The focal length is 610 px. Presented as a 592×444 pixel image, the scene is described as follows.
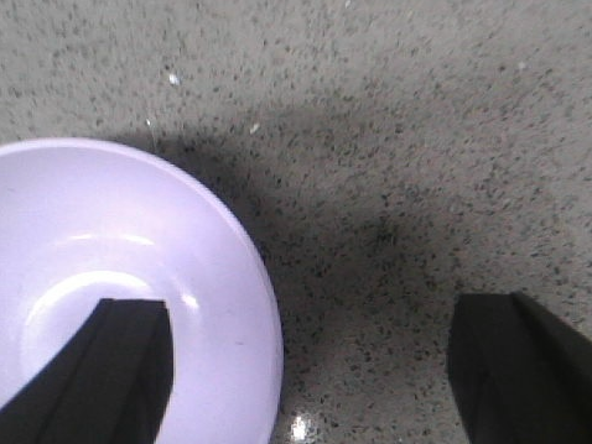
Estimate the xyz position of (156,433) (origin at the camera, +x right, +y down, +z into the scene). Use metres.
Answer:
(-0.023, 0.035, 0.108)

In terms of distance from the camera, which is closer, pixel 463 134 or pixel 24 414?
pixel 24 414

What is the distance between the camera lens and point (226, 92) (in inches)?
9.82

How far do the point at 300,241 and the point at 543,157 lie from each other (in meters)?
0.11

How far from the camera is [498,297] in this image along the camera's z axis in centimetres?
10.8

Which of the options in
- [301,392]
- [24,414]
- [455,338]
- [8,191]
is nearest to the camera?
[24,414]

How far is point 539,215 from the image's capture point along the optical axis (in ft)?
0.82

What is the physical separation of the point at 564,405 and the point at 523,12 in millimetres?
221

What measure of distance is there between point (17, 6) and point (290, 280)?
6.14 inches

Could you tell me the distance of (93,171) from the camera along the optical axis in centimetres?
20.4

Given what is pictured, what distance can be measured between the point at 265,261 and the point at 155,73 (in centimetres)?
8.9

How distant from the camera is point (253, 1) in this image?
0.25 metres

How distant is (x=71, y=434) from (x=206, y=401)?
0.440ft

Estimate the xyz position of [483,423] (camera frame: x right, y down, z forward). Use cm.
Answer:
(2.8, 3.0, 9.5)

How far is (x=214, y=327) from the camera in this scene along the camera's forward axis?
21.2 cm

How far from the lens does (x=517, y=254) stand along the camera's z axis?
0.812 feet

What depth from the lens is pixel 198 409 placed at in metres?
0.21

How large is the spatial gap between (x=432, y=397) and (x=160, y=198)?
0.417ft

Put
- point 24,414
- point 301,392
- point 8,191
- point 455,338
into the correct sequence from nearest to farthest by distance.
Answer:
1. point 24,414
2. point 455,338
3. point 8,191
4. point 301,392

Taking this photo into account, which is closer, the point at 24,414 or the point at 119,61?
the point at 24,414

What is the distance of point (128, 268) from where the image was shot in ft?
0.74

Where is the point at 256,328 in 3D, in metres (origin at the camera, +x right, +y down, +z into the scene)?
(-0.012, 0.032, 0.191)

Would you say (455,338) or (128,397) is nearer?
(128,397)
